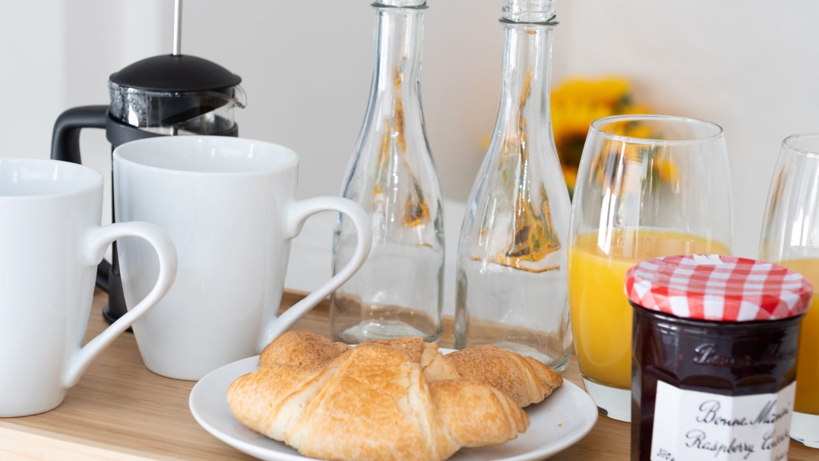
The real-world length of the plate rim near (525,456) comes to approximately 16.4 cm.
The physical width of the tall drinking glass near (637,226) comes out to 7.3 cm.
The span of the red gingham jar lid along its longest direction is 7.0 cm.
